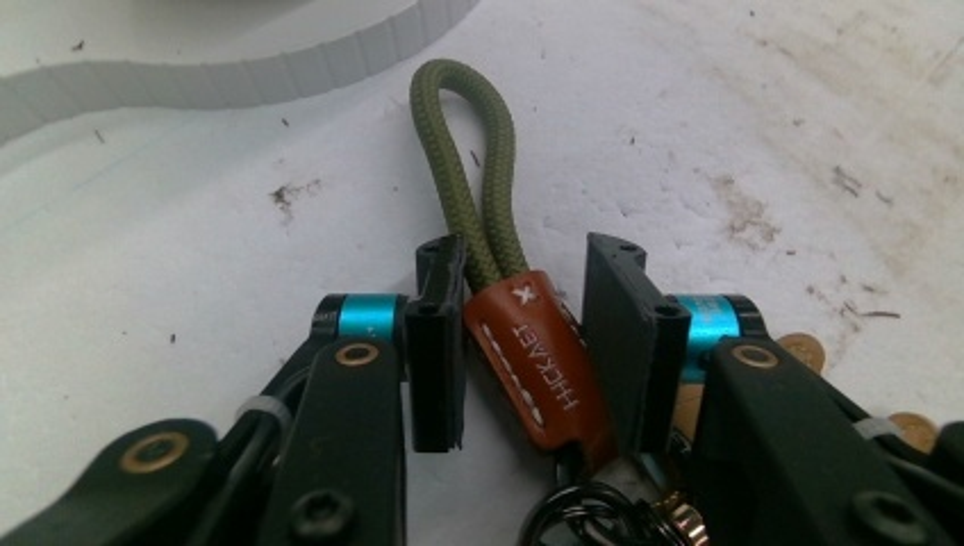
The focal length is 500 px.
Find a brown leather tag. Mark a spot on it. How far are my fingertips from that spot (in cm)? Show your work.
Where the fingertips would meet: at (524, 305), depth ≈ 11.4 cm
Brown leather tag: at (519, 324), depth ≈ 9.1 cm
Ahead = object depth − fingertip depth = 9.1 − 11.4 = -2.3 cm
Right of the fingertips ≈ -0.3 cm
Down from the fingertips ≈ 0.2 cm
Straight-line distance = √(ahead² + right² + down²) = √((-2.3)² + (-0.3)² + 0.2²) = 2.3 cm
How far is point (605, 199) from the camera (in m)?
0.126
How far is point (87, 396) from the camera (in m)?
0.105
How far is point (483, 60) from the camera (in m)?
0.147
